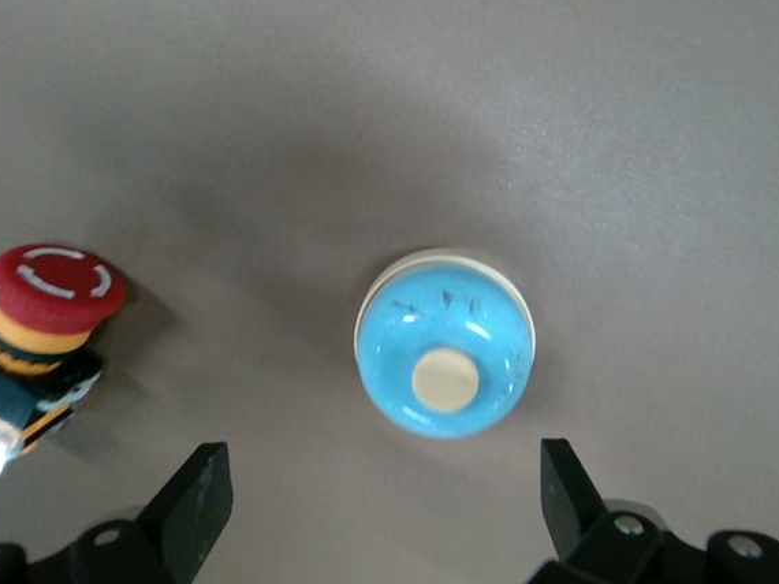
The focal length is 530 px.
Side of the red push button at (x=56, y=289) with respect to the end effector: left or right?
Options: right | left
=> left
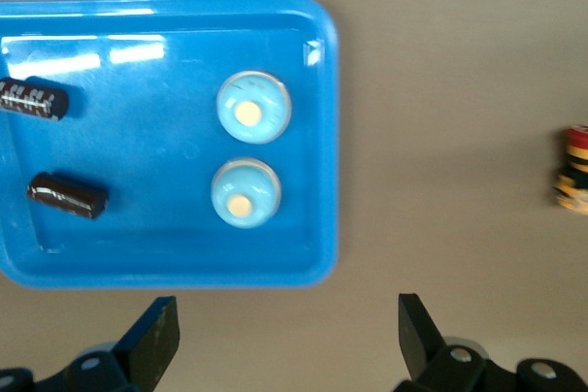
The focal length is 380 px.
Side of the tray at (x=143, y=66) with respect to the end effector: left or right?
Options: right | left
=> left
